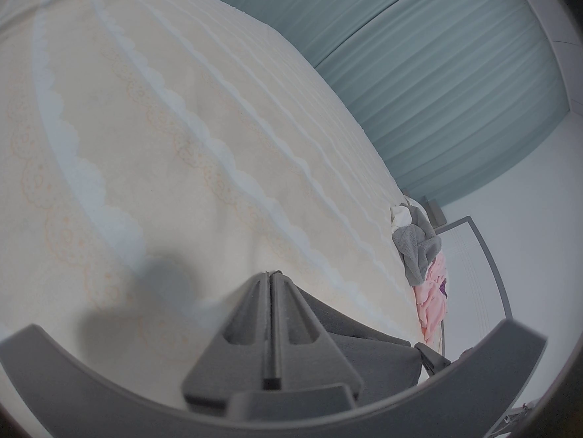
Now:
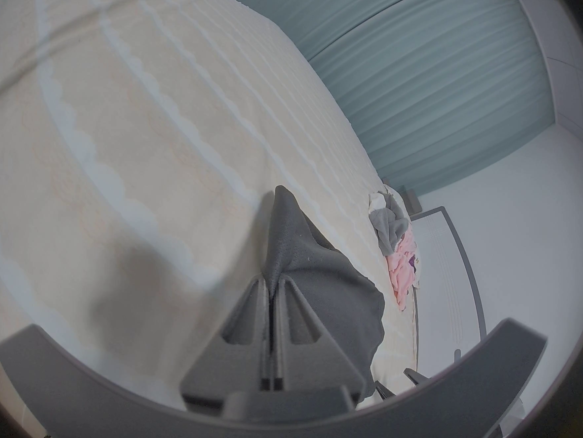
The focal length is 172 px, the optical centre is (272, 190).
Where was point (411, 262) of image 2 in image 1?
[442, 287]
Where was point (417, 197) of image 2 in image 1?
[440, 208]
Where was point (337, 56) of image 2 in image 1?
[343, 61]
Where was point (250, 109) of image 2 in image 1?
[187, 78]
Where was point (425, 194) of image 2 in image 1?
[448, 204]
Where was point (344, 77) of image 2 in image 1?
[353, 82]
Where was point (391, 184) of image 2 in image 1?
[412, 195]
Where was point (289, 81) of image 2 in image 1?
[279, 70]
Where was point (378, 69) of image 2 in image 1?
[388, 71]
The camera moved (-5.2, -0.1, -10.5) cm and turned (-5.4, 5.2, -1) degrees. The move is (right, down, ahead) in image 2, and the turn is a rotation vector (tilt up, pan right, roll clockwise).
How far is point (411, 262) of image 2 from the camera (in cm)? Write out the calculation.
Same point in image 1: (442, 287)
Lens distortion: too large to triangulate
Depth by eye ~ 54.7 cm
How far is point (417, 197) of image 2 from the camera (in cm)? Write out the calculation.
Same point in image 1: (440, 208)
Lens distortion: too large to triangulate
Depth by eye ~ 143.6 cm
